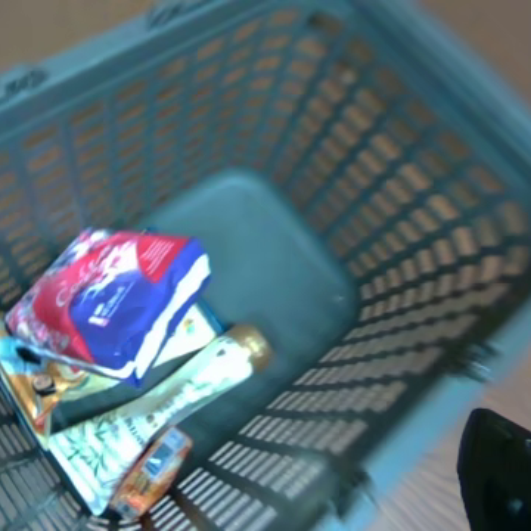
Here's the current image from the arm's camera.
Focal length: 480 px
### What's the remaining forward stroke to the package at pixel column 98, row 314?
I'd say 9.5 inches.

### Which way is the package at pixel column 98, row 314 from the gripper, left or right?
I'm going with left.

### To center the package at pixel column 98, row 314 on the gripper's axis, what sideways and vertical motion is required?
You'd move 3.1 inches to the left and 4.8 inches down.

